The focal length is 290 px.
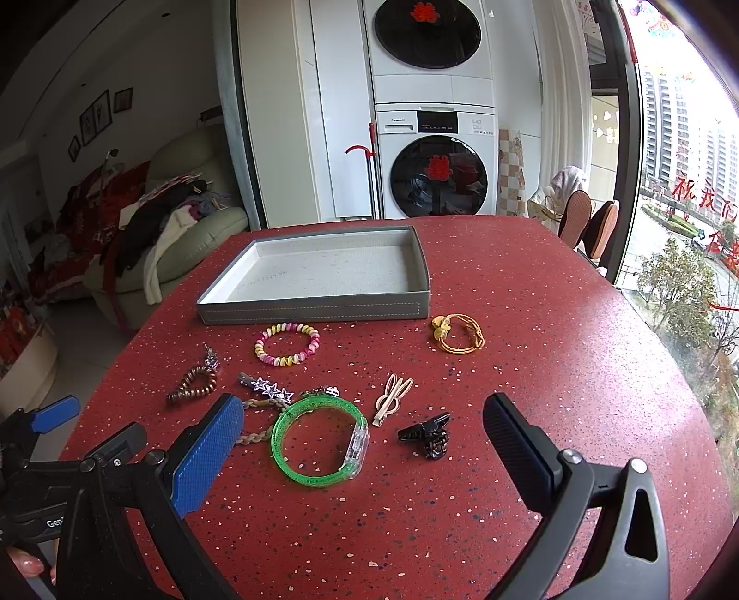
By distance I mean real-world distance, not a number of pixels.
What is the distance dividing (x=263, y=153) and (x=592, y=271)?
1.223m

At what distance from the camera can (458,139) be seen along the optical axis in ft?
3.669

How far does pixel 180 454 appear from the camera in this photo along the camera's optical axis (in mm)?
65

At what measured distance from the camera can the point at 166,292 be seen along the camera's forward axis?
1.038m

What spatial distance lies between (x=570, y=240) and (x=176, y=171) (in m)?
2.066

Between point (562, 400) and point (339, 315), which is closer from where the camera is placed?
point (562, 400)

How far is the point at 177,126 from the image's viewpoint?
156.8 centimetres

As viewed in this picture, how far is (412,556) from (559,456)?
0.129 m

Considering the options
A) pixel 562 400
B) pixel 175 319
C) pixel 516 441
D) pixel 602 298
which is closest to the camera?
pixel 516 441

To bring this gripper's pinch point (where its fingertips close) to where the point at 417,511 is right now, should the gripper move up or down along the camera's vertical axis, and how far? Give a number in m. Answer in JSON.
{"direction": "down", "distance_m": 0.093}

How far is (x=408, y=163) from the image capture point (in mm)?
1234

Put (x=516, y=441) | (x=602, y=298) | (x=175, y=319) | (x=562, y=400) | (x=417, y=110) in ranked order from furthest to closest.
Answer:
1. (x=417, y=110)
2. (x=175, y=319)
3. (x=602, y=298)
4. (x=562, y=400)
5. (x=516, y=441)

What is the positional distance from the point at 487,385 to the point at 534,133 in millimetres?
1647

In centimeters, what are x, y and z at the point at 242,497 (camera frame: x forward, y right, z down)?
(16.6, -8.8, 13.5)

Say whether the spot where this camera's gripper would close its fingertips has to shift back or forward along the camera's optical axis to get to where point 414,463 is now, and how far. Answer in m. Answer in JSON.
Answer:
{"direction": "forward", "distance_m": 0.054}

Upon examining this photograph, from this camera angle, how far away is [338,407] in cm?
21.7

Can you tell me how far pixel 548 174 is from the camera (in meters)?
1.010

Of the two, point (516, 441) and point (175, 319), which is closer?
point (516, 441)

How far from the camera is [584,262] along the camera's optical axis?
39.0 cm

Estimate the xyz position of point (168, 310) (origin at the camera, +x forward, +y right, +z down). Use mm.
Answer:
(399, -324, -7)

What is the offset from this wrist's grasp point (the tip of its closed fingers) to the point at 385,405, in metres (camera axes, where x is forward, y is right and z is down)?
(0.092, 0.018, 0.037)

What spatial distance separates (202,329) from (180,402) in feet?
0.416

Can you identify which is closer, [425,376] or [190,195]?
[425,376]

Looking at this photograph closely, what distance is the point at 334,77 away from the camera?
1.031 meters

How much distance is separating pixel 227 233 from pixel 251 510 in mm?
1121

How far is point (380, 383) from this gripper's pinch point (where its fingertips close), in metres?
0.123

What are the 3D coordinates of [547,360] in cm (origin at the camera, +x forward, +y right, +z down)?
(24.1, 18.7, 4.6)
